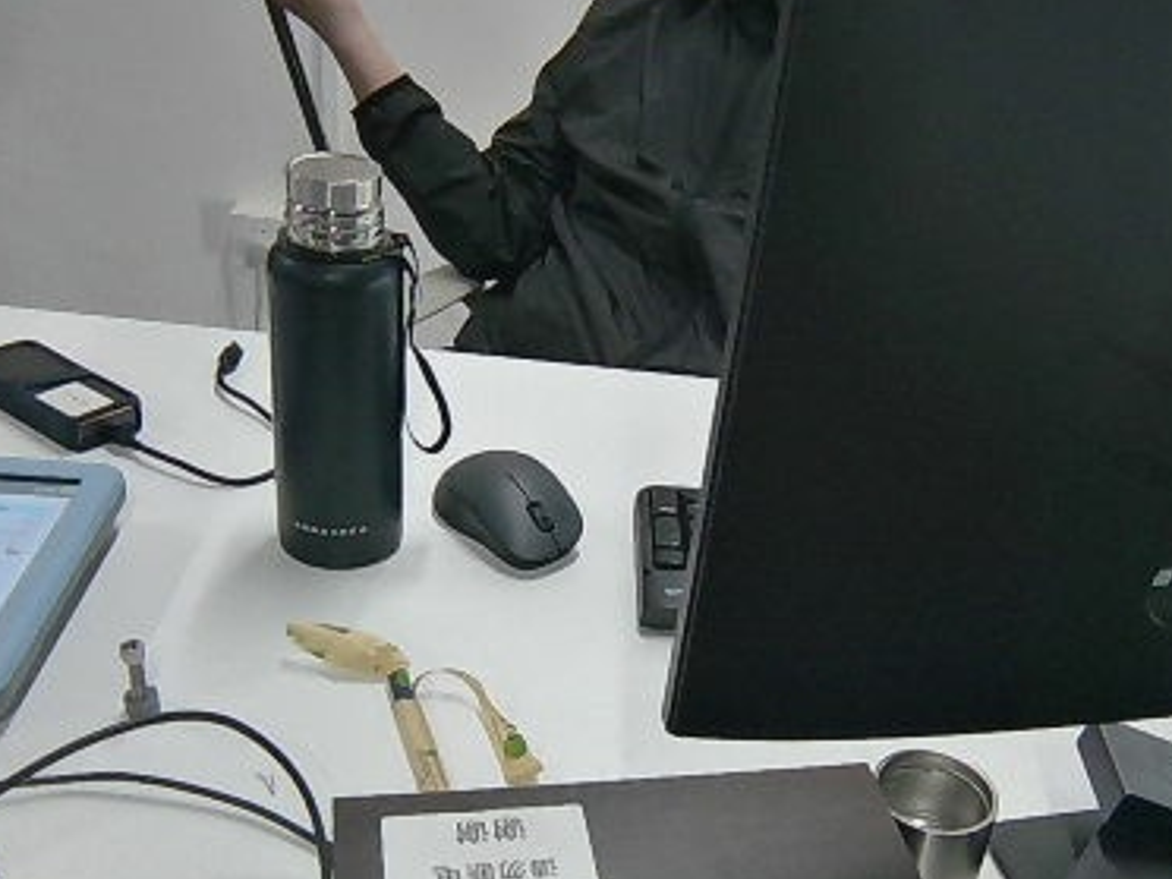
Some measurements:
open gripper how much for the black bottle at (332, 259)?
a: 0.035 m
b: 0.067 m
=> b
